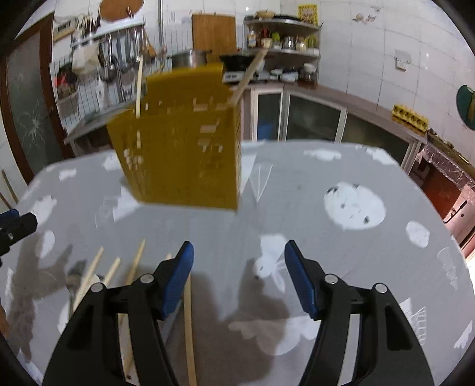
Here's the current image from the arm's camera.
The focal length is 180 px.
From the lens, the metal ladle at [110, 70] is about 31.4 inches away.
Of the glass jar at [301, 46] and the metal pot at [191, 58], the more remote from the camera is the glass jar.
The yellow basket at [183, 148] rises 6.0 inches from the table.
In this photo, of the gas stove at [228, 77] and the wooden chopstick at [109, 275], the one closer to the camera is the wooden chopstick.
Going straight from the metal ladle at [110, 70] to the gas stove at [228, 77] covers 33.3 inches.
